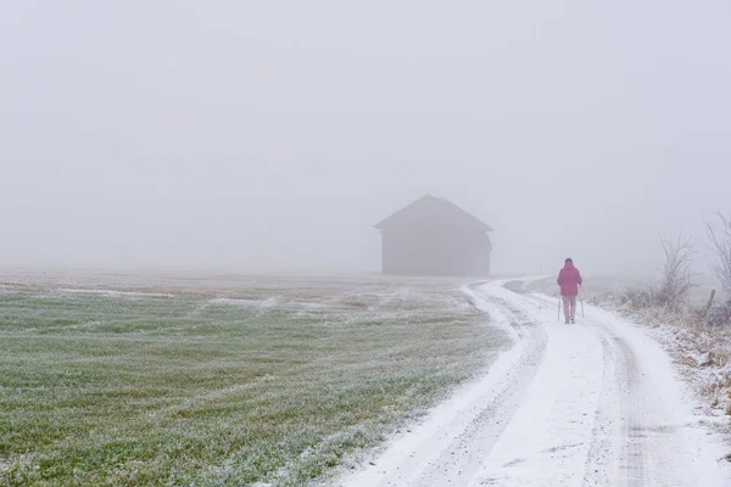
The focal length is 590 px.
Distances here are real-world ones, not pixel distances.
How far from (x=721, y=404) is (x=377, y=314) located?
20494 millimetres

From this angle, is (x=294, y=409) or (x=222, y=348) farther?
(x=222, y=348)

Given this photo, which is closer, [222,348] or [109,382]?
[109,382]

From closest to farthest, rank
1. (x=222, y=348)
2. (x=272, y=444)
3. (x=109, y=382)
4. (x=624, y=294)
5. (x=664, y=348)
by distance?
(x=272, y=444), (x=109, y=382), (x=664, y=348), (x=222, y=348), (x=624, y=294)

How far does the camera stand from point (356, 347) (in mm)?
20625

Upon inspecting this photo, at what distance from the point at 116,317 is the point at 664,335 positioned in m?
21.7

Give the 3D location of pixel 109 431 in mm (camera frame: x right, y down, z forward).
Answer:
(-4447, 3264, 10312)

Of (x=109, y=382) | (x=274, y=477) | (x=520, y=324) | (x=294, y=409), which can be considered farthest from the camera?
(x=520, y=324)

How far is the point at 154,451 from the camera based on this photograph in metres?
9.04

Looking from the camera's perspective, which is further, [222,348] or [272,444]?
[222,348]

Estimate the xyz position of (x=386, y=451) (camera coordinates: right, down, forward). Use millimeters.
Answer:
(311, 3034, 8688)

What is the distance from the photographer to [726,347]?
1661 centimetres

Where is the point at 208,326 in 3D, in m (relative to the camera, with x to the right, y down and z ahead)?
(-6.50, 3.46, 24.69)

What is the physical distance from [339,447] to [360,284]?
4568cm

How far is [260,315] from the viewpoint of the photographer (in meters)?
28.5

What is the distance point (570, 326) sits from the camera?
22.3m

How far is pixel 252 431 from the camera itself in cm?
995

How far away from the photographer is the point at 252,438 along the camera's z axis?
9586 millimetres

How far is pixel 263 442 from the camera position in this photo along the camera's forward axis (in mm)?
9320

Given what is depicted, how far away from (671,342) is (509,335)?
517 centimetres

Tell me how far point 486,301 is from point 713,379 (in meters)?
23.6

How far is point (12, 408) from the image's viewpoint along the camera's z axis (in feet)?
38.5

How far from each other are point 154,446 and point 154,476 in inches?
56.5
